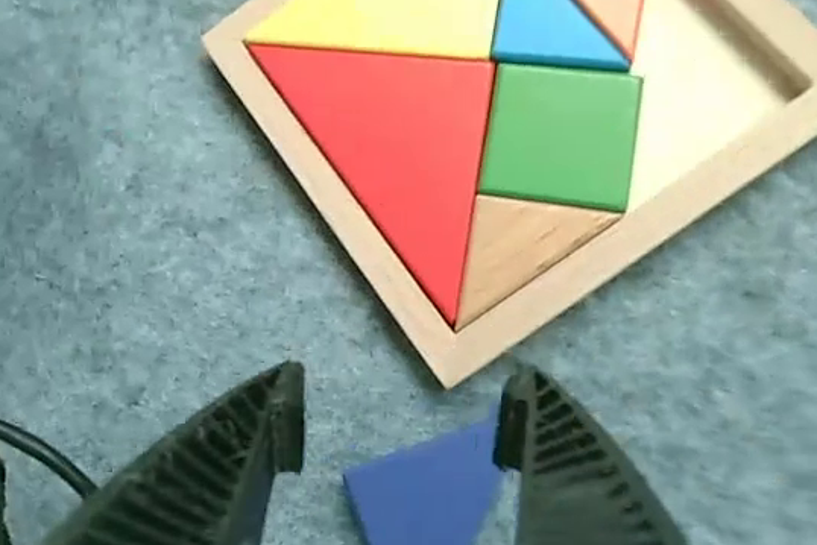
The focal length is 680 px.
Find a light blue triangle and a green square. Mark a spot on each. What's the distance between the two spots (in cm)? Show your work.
Light blue triangle: at (544, 26), depth: about 17.2 cm
Green square: at (559, 137), depth: about 16.7 cm
Gap across the image: about 2.9 cm
Depth gap = 17.2 - 16.7 = 0.5 cm
Distance = sqrt(gap across the image^2 + depth gap^2) = sqrt(2.9^2 + 0.5^2) = 2.9 cm
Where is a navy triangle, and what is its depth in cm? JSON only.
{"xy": [422, 512], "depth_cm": 16.0}
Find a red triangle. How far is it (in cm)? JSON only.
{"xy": [392, 140], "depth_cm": 17.6}
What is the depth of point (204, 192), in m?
0.192
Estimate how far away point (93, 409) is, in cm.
18.7
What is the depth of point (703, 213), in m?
0.164
